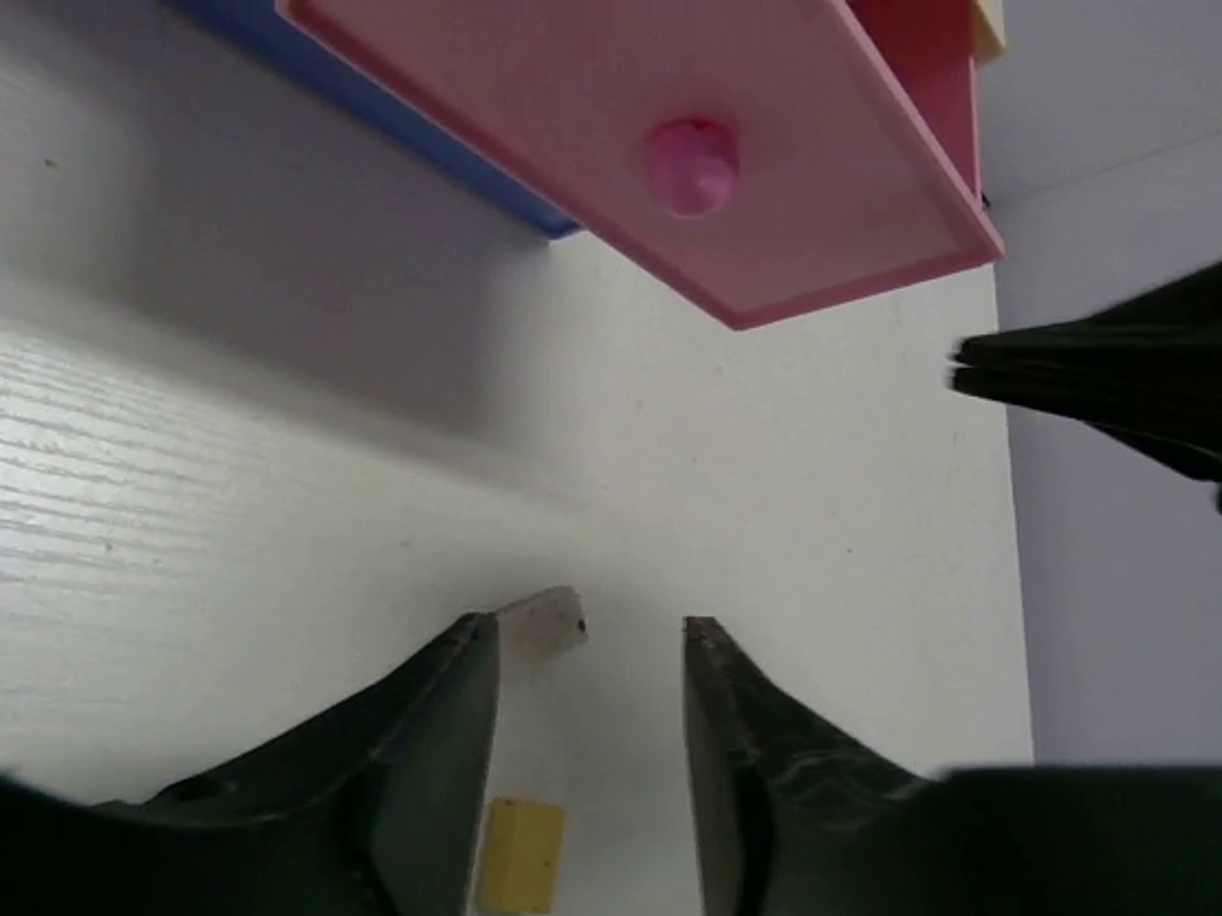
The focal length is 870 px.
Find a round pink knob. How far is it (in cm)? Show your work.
Location: (694, 175)
Endpoints: (693, 120), (693, 216)
Size in pixels = 216 - 120 = 96 px
Real size ≈ 1.8 cm
Distance from the camera = focal length · real size / size in pixels = 870 · 1.8 / 96 = 16.3 cm
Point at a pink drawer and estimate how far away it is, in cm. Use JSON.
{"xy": [837, 108], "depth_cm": 16.4}
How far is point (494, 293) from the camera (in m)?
0.295
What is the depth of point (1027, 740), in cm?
75.4
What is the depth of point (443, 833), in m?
0.105
